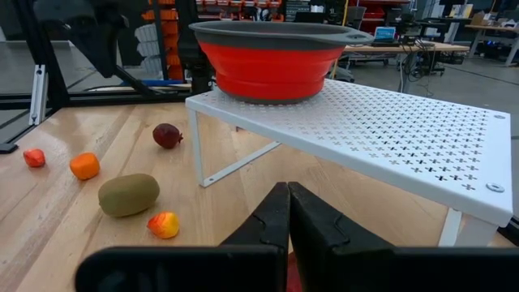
**From the wrist cam's point of view, where is the glossy red bowl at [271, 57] relative to the gripper's aim, horizontally and vertically? No need to be exact.**
0 cm left, then 5 cm up

**How far forward must the end effector still travel before its fingertips draw even with the dark red ball? No need to be exact.**
36 cm

**Does the TCP fall short of the glossy red bowl after 35 cm along its heading? (Y/N)**
N

**Give the lateral move that would center the gripper on the dark red ball. No need to be exact.**
18 cm left

**Which way should the end effector shift to line up with the white perforated metal stand at [427, 144], left or right?**
Right

